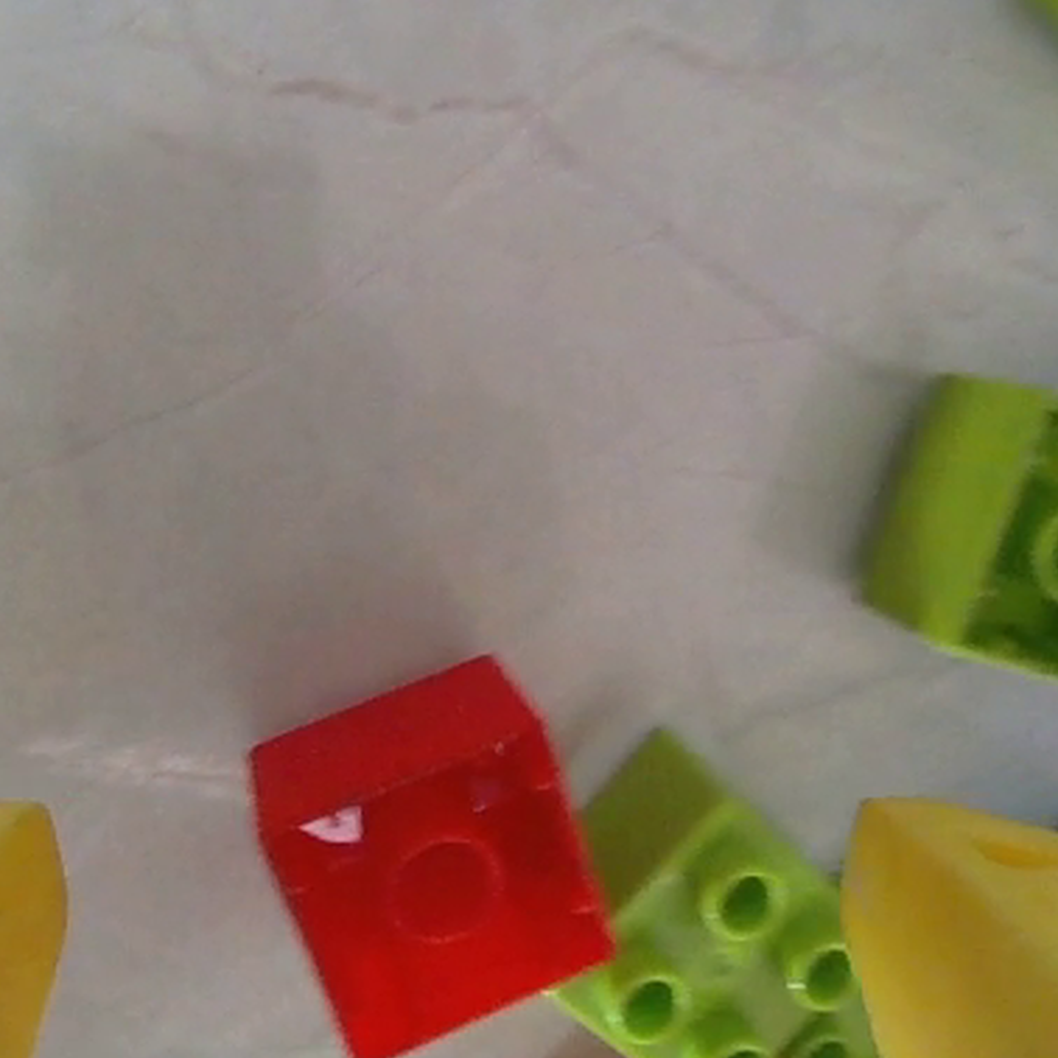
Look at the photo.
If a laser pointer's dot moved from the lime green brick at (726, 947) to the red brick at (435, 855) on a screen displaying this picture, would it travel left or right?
left
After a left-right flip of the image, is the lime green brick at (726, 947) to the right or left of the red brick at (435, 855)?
left
